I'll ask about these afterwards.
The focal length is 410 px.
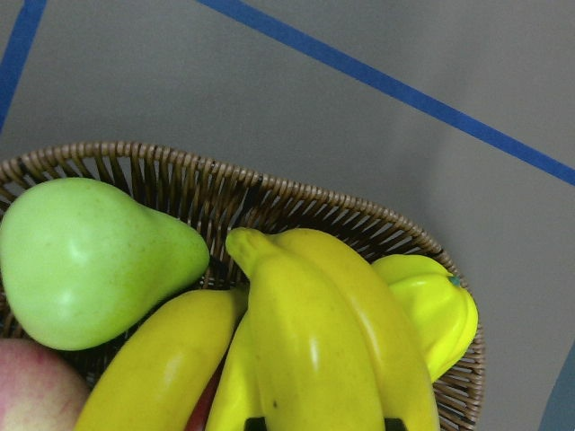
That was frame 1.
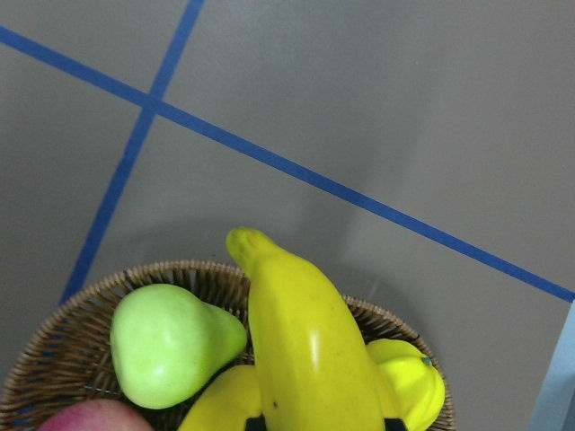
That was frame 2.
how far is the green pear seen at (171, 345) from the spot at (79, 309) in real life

7.2 centimeters

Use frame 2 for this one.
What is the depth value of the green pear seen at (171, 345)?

23.1 centimeters

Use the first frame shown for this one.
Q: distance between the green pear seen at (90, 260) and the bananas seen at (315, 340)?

8.8 centimeters

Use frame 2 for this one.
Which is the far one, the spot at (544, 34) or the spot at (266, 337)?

the spot at (544, 34)

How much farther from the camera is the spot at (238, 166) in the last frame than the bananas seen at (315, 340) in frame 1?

18.5 centimeters

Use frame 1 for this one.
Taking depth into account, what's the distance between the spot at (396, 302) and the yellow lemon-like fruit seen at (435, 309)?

3.9 centimeters

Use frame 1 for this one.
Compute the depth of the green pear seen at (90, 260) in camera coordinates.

15.3 centimeters

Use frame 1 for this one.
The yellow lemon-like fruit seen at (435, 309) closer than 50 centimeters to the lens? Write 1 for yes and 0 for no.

1

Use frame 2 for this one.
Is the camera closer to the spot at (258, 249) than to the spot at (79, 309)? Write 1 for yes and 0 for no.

1

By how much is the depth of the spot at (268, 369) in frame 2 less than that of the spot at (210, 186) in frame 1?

6.5 centimeters

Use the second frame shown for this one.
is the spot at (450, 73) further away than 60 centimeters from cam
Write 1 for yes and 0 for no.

0

